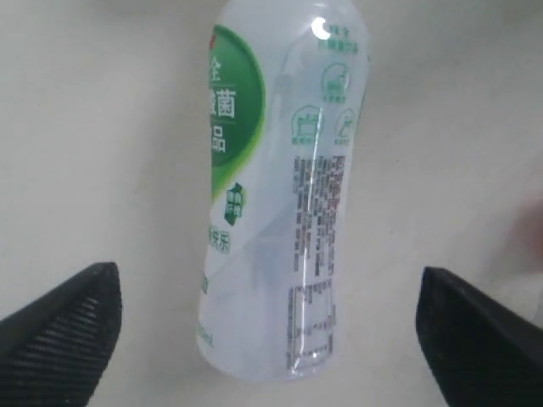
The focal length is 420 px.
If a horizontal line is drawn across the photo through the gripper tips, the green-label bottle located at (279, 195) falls above it.
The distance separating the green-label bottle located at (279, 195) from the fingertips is 4 cm.
